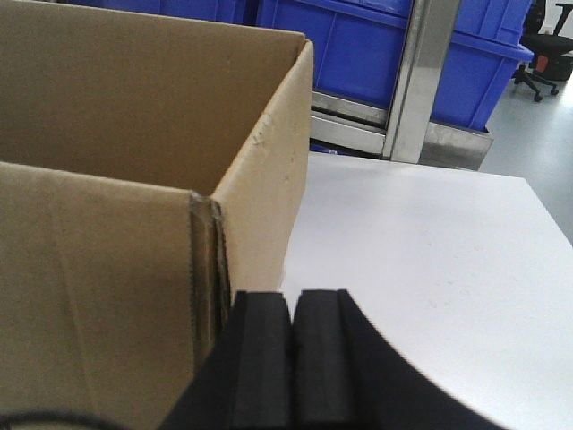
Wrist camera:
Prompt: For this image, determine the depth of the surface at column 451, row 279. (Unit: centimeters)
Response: approx. 52.3 cm

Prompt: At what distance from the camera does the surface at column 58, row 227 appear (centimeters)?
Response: approx. 14.8 cm

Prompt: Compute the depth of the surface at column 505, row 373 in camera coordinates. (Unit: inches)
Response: approx. 16.3 in

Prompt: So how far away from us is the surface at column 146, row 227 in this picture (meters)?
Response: approx. 0.145 m

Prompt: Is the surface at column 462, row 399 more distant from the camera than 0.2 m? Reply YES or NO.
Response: YES

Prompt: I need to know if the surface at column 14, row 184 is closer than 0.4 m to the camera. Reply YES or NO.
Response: YES

